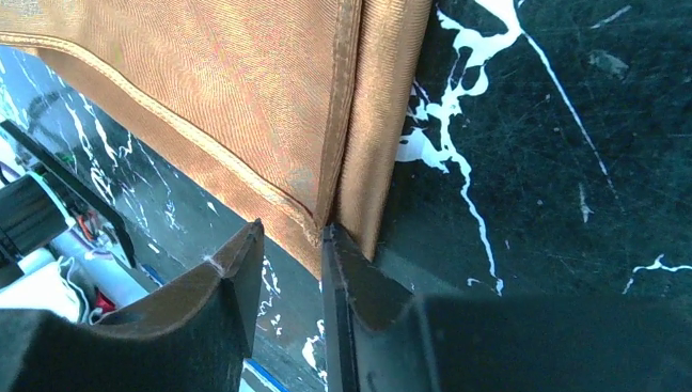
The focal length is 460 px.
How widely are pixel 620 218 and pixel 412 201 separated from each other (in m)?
0.050

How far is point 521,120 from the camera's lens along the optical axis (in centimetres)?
9.5

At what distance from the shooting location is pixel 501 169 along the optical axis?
0.105 m

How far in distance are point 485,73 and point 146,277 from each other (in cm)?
37.2

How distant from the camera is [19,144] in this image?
410mm

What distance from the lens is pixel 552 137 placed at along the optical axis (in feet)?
0.307

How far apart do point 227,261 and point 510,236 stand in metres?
0.068

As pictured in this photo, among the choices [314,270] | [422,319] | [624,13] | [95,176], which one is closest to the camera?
[422,319]

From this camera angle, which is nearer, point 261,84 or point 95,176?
point 261,84

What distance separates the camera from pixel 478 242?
4.86 inches

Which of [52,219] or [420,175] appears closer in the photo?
[420,175]

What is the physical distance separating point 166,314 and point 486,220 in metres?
0.078

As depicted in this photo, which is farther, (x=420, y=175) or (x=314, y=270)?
(x=314, y=270)

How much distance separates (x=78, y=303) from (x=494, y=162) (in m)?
0.690

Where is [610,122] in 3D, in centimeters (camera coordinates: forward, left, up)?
(8.5, -4.7, 1.3)

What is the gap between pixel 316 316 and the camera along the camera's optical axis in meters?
0.217

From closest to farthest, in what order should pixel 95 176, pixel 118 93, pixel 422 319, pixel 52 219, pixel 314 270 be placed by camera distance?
pixel 422 319 < pixel 314 270 < pixel 118 93 < pixel 95 176 < pixel 52 219

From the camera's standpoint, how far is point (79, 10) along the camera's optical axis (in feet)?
0.580

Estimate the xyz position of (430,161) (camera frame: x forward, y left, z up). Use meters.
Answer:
(0.117, -0.021, 0.009)

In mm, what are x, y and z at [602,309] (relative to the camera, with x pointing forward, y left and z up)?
(35, -19, -8)

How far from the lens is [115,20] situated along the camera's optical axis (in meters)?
0.166

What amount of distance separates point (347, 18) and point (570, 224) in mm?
65

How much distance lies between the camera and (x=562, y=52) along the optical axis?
8.3 centimetres
